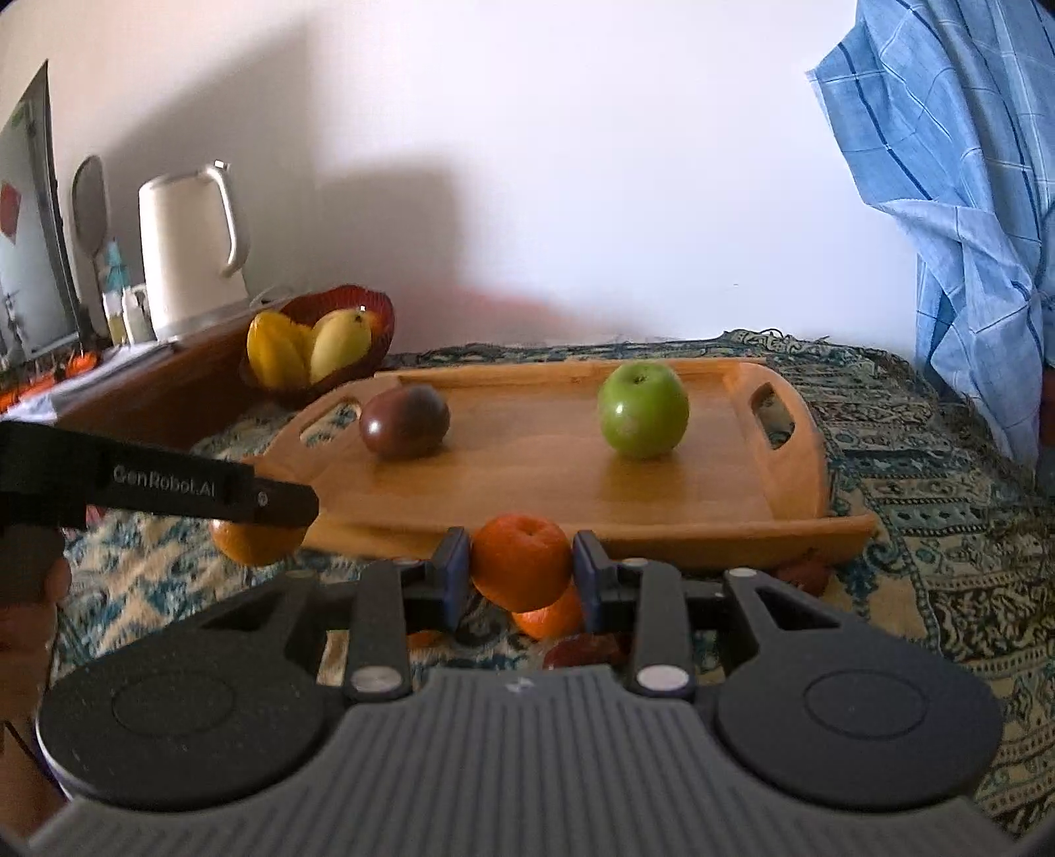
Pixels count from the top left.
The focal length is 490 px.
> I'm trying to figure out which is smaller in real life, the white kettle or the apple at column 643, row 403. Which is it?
apple
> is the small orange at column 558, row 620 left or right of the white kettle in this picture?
right
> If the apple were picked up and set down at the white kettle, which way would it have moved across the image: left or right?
left
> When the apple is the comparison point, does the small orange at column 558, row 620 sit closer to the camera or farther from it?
closer
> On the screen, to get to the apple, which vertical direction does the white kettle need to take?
down
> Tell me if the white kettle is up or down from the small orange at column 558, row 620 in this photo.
up
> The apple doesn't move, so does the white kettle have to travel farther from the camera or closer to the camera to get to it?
closer
